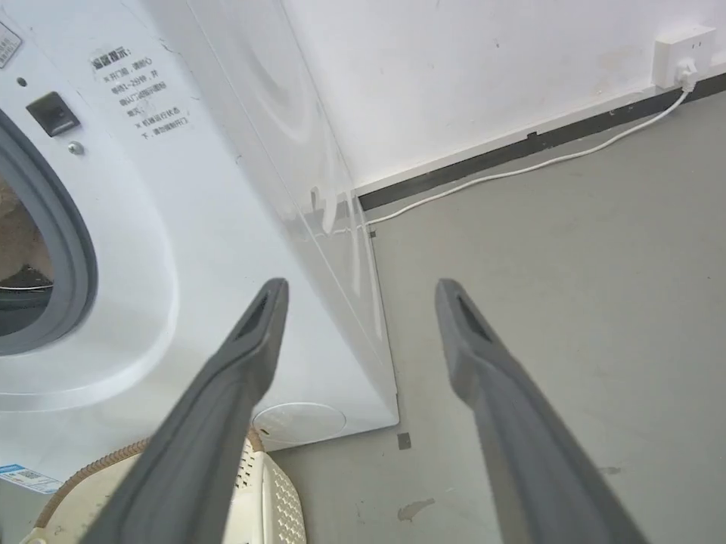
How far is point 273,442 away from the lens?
47.9 centimetres

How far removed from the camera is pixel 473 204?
2.543 ft

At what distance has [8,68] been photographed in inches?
7.59

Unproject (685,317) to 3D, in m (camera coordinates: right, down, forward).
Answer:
(0.418, 0.059, 0.483)

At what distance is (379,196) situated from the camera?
846mm

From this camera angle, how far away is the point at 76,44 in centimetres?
17.4

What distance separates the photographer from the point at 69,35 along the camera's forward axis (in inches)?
6.73

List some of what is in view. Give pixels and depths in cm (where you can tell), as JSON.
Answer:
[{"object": "white power cord", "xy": [550, 162]}, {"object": "grey gasket", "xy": [59, 227], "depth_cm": 26.3}]

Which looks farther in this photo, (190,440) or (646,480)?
(646,480)

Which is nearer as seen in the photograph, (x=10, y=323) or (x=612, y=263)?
(x=10, y=323)

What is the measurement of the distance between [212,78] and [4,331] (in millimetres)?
350

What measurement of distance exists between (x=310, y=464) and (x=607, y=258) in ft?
1.778

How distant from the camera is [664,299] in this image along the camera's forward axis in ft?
1.671

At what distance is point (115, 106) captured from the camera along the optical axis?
0.639 ft

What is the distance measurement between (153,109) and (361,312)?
301 mm

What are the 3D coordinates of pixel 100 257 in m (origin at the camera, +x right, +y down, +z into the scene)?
(-0.212, -0.012, 0.287)

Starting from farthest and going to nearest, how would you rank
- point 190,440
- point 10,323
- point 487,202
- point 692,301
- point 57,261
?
point 487,202 > point 692,301 > point 10,323 > point 57,261 > point 190,440

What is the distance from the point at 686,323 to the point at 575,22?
54.3 centimetres
